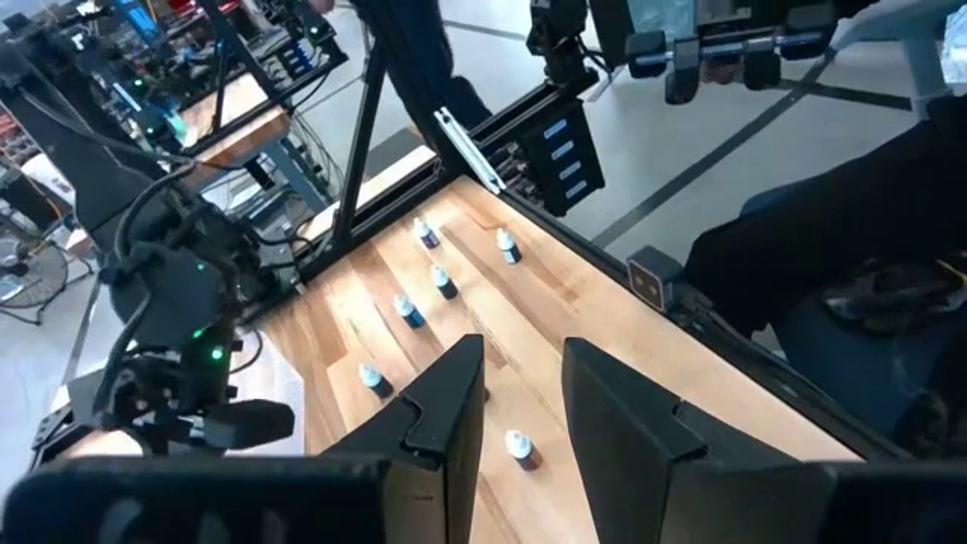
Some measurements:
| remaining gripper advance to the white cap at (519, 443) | 23.3 cm |
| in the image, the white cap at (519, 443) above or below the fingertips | below |
